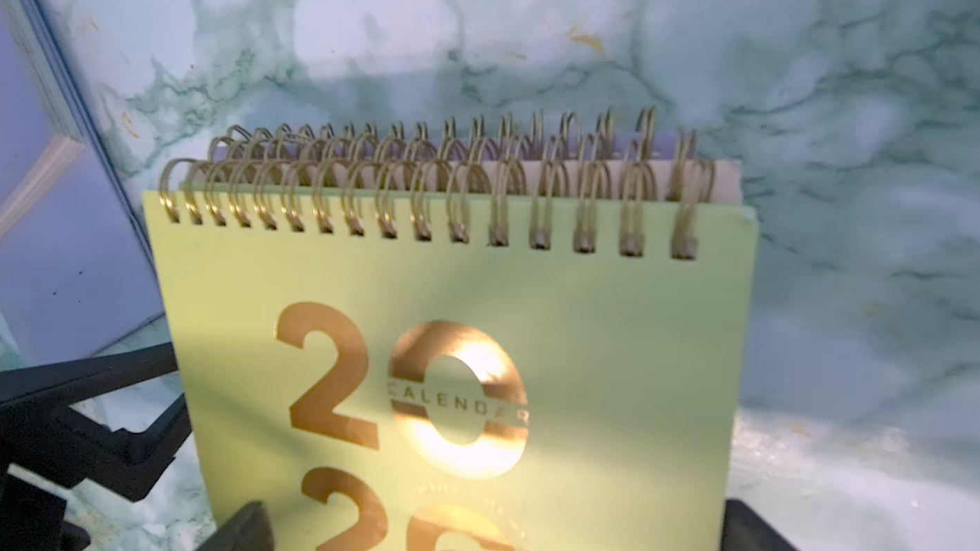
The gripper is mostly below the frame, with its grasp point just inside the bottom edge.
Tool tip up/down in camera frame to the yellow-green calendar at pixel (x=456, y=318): Up.
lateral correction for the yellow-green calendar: 0.006 meters left.
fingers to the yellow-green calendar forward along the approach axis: 0.021 meters.
